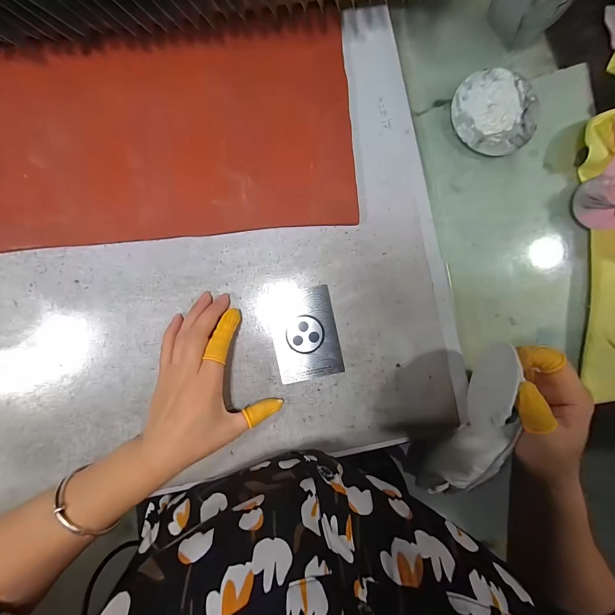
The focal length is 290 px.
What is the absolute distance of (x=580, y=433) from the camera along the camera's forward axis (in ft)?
0.721

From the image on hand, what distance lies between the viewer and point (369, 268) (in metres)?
0.287

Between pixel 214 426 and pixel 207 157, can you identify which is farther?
pixel 207 157

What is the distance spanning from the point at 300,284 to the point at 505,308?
0.206 metres

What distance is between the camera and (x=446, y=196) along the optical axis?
29.4cm

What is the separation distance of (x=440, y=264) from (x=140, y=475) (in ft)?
1.074

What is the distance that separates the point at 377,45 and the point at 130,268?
0.328 metres

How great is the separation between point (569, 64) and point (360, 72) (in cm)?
22.0

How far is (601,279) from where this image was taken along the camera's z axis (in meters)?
0.279

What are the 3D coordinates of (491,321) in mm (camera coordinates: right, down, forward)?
(185, 14, 295)

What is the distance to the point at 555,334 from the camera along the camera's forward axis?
0.961ft

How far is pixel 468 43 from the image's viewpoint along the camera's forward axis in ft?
0.979

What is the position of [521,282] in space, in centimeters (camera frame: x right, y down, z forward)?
(21.3, -2.5, 29.0)

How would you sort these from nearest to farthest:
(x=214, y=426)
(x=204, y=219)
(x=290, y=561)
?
(x=290, y=561), (x=214, y=426), (x=204, y=219)

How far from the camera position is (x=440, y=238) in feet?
0.953

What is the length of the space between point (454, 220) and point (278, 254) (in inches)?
7.08

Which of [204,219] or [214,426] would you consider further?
[204,219]

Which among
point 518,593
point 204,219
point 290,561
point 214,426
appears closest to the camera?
point 290,561

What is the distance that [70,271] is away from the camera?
0.287m

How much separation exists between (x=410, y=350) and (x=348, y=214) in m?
0.145

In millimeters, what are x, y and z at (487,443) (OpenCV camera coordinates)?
(146, 110, 238)

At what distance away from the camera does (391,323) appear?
0.287 m
